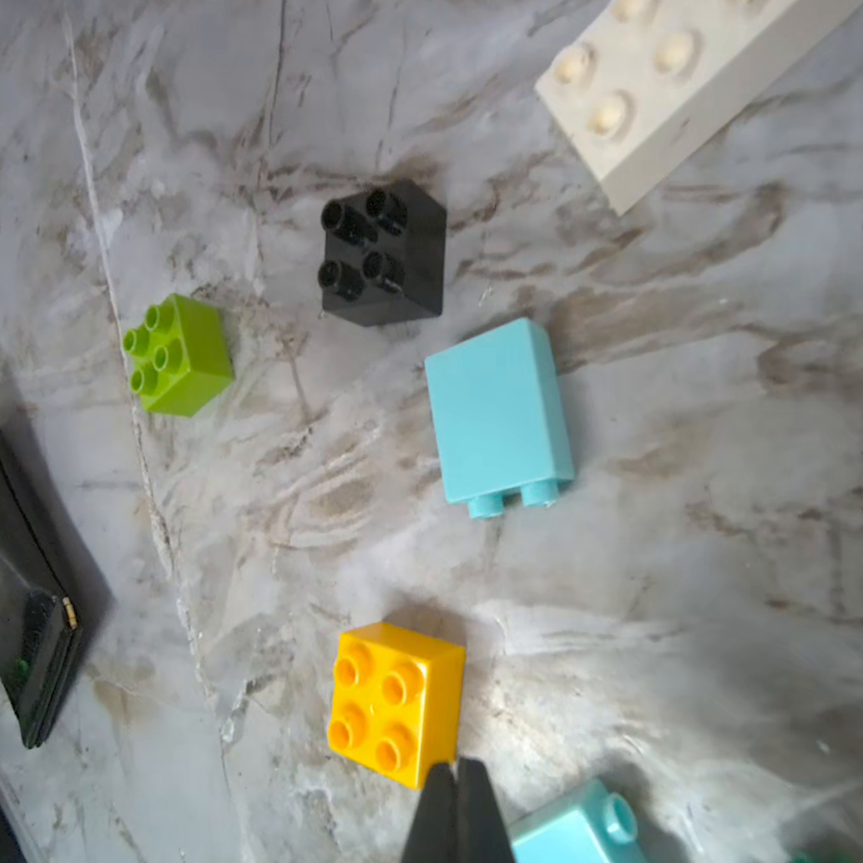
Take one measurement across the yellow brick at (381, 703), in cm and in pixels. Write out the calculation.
Real size ≈ 3.6 cm
Edges: (333, 699), (459, 712)
Size in pixels = √((459 - 333)² + (712 - 699)²) = 127 px
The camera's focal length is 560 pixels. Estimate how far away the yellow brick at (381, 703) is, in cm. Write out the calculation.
Distance = focal length × real size / size in pixels = 560 × 3.6 / 127 = 15.9 cm
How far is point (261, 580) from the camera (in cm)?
20.6
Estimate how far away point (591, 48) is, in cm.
12.9
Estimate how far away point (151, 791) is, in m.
0.233
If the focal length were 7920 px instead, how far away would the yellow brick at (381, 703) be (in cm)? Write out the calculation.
Distance = focal length × real size / size in pixels = 7920 × 3.6 / 127 = 224.5 cm
